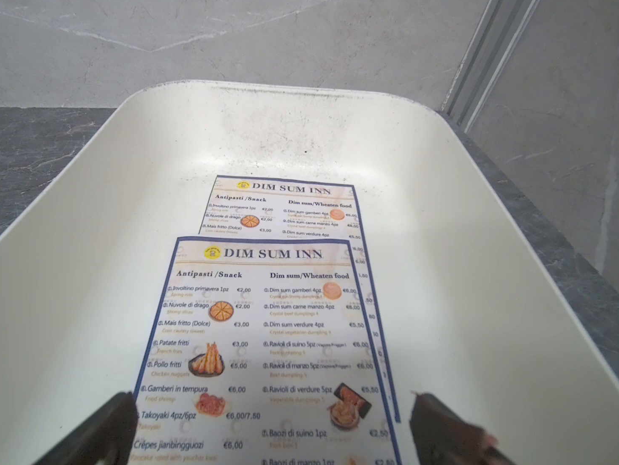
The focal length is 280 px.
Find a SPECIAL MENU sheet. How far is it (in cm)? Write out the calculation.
Position in the image: (260, 393)
Edge pixels: (142, 366), (379, 366)
Apparent size = 379 - 142 = 237 px
Actual size ≈ 14.0 cm
Distance = focal length × actual size / apparent size = 280 × 14.0 / 237 = 16.5 cm
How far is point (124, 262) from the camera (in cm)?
21.1
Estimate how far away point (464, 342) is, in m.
0.168
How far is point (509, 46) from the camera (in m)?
0.366
